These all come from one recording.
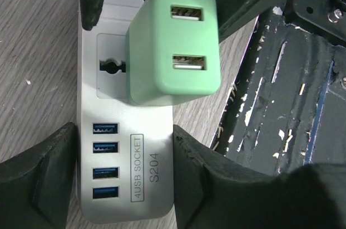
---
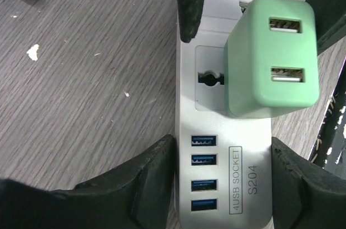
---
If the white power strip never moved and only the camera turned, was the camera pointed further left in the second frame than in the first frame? Yes.
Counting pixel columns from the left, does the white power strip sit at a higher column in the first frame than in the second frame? No.
